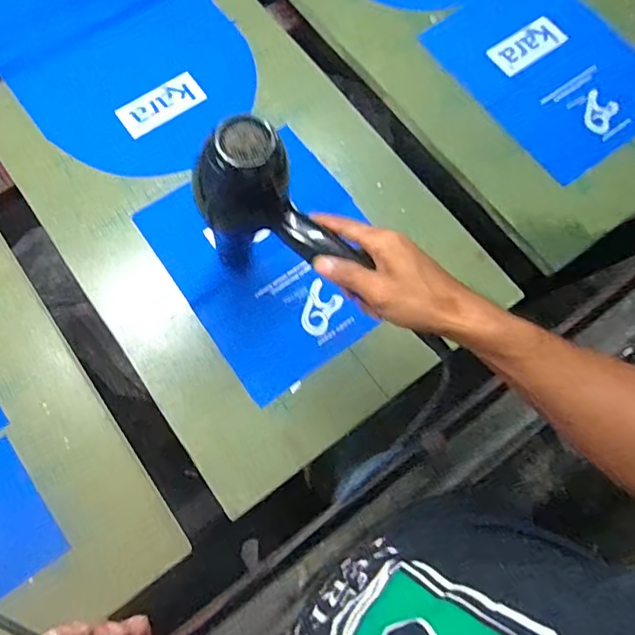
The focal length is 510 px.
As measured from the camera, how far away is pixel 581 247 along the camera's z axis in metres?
0.740

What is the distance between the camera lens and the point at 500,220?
72.9 cm

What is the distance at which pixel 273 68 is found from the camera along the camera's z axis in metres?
0.691

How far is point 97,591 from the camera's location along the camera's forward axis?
0.519m

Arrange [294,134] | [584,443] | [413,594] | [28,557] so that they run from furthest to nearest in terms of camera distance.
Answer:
[294,134], [28,557], [584,443], [413,594]

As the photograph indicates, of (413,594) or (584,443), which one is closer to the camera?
(413,594)

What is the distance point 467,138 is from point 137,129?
1.473ft

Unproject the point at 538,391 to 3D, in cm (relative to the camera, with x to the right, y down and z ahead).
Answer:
(16.1, 5.3, 43.1)

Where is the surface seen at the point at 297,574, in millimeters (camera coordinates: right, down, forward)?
(-28, 266, 560)

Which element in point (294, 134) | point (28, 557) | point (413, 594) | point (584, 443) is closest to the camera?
point (413, 594)

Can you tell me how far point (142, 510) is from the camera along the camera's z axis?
550mm

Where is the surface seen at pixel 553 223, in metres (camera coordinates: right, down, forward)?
(0.301, -0.128, 0.738)

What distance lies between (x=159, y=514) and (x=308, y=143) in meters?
0.494

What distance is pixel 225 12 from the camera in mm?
706

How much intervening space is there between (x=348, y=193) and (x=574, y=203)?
0.302m

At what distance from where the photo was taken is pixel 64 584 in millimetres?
511

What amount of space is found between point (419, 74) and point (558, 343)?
47.4cm

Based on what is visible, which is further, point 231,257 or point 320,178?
point 320,178

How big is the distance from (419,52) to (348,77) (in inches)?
4.03

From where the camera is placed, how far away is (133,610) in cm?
52.9

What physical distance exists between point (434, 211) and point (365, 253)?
272mm

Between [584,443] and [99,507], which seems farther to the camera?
[99,507]

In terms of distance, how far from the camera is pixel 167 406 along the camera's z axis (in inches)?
22.53
